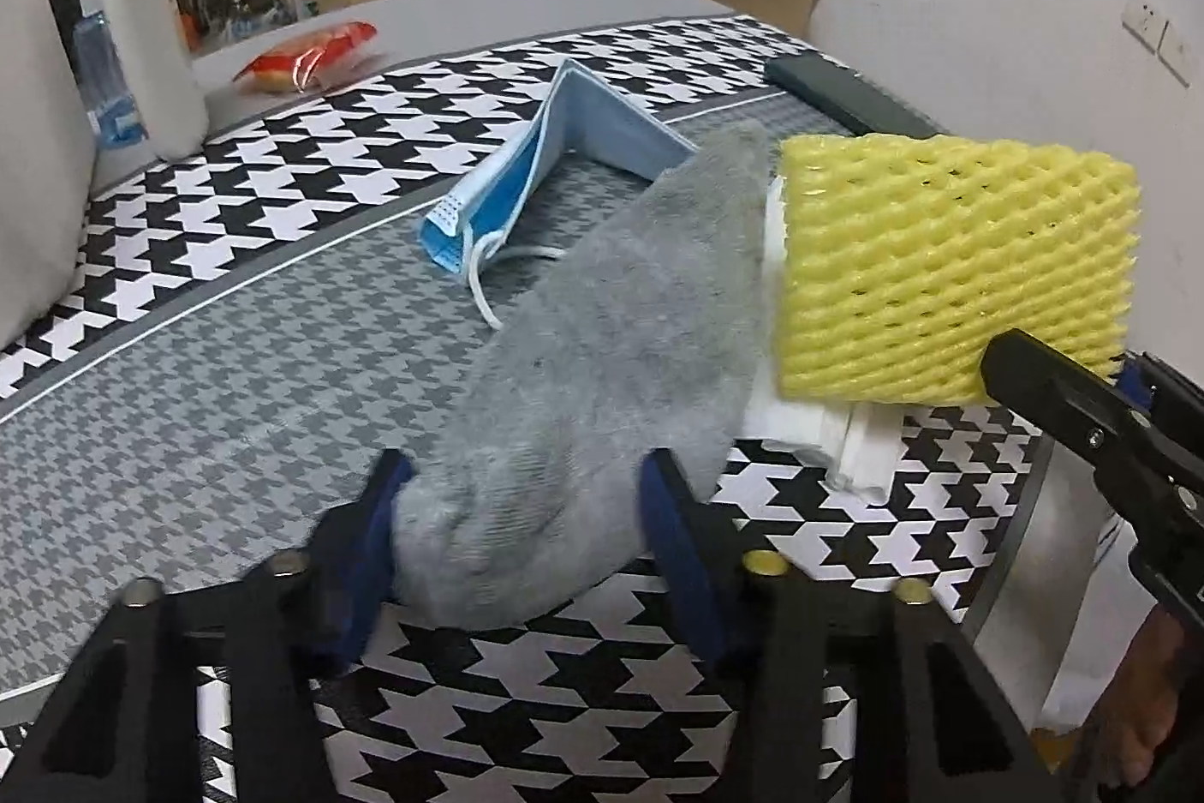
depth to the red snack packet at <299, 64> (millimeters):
249
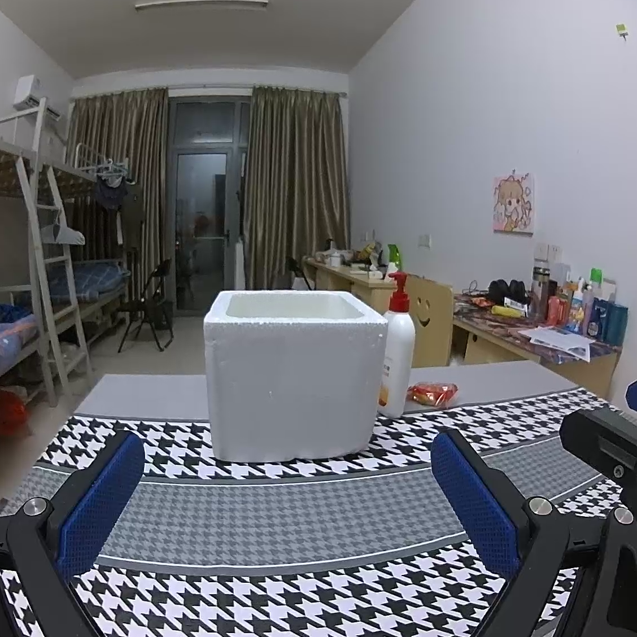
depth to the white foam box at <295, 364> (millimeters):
329
